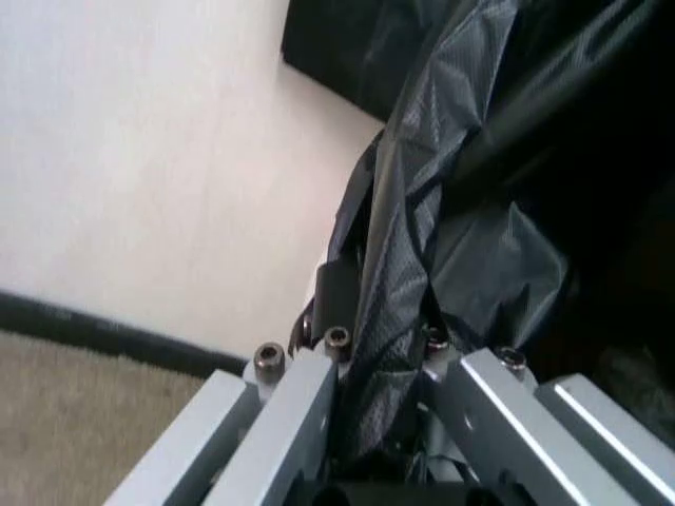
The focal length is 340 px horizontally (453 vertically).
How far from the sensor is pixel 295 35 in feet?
1.086

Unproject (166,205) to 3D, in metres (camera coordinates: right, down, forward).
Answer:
(-0.207, -0.046, 0.414)

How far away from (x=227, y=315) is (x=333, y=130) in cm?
26.0

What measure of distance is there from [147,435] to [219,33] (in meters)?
0.409

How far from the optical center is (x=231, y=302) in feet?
1.607

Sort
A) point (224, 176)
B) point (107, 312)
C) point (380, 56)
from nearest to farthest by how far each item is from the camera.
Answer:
point (380, 56), point (224, 176), point (107, 312)

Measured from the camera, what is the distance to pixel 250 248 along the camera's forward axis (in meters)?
0.452

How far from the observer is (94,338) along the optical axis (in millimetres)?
499

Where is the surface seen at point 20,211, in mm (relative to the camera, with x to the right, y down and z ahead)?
(-383, -41, 408)

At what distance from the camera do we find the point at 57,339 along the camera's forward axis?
493 millimetres

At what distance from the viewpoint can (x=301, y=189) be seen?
417 millimetres

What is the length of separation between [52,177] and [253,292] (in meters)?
0.256

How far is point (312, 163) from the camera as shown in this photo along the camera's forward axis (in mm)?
402

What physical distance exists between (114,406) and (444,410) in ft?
1.754

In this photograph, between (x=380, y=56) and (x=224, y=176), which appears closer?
(x=380, y=56)

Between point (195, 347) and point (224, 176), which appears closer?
point (224, 176)

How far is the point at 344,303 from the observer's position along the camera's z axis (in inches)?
4.33

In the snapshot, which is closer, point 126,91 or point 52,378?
point 126,91

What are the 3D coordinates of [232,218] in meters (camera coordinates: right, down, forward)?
(-0.131, -0.035, 0.430)

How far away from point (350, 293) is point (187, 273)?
407 millimetres

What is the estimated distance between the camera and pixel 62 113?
1.181 ft

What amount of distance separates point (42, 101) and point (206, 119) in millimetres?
168

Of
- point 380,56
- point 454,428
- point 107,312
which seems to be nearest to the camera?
point 454,428
